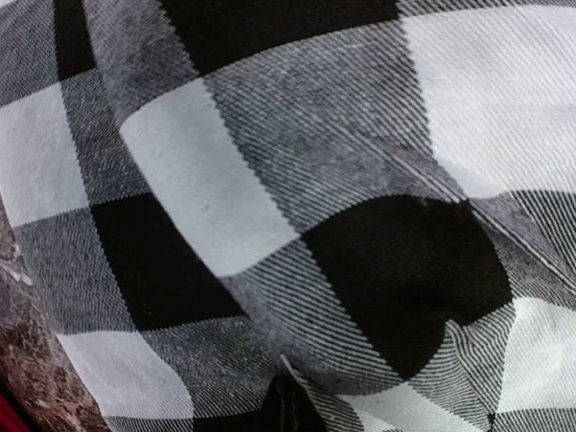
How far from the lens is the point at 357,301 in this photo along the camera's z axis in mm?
79

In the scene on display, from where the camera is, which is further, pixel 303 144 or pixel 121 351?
pixel 121 351

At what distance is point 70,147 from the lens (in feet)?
0.28

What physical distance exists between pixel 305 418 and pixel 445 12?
0.10 meters

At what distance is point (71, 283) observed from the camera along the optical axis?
93mm

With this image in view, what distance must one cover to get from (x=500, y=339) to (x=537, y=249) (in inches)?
1.15

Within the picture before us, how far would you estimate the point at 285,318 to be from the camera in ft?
0.27

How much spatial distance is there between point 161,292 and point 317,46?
3.08 inches

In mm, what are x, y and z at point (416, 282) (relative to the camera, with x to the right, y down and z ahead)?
(33, 17, 78)

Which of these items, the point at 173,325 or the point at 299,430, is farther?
the point at 173,325

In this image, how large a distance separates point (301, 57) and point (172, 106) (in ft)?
0.11

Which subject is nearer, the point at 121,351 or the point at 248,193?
the point at 248,193

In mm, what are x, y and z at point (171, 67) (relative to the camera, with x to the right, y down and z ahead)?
(-29, -36, 72)

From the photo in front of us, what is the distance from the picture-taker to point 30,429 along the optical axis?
0.13 metres

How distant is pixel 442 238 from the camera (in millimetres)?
77

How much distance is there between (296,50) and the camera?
68mm

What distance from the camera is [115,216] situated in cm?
8.8

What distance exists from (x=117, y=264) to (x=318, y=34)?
0.278 feet

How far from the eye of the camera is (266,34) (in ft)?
0.22

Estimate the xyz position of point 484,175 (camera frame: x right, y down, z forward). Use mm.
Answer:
(50, -10, 74)
